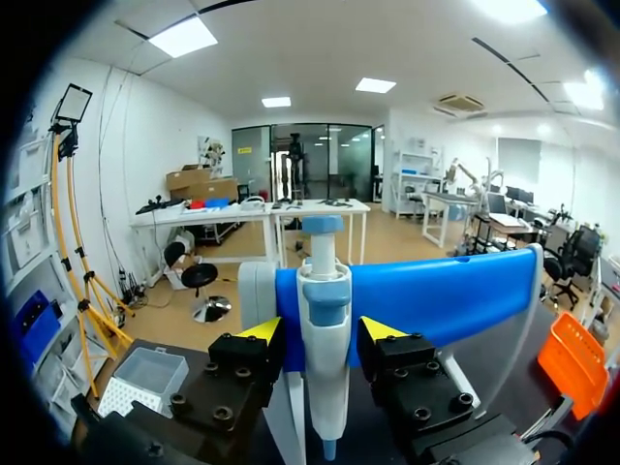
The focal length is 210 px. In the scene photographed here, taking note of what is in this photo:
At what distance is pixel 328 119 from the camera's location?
4903mm

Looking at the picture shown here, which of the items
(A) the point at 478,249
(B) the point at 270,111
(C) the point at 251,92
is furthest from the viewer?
(B) the point at 270,111

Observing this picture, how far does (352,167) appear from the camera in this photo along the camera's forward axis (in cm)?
548.0

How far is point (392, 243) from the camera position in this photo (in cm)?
289.3

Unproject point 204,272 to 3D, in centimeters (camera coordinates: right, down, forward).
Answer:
(-89.2, 23.3, 140.2)

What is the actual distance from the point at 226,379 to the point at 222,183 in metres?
3.16

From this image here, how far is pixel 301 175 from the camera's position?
9.447 feet

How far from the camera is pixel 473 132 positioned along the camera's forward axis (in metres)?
3.70

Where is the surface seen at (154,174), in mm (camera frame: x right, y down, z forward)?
(-2252, -921, 2005)

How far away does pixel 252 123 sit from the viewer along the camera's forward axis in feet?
15.84

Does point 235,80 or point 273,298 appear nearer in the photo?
point 273,298

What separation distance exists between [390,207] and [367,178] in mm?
1472

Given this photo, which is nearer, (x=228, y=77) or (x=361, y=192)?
(x=228, y=77)

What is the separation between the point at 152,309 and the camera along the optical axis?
1393 mm

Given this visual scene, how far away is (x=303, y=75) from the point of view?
95.62 inches

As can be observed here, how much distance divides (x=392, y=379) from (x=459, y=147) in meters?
5.69

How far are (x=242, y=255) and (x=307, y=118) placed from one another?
14.084 feet

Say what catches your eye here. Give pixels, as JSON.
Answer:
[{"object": "white tip box", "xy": [146, 379]}]
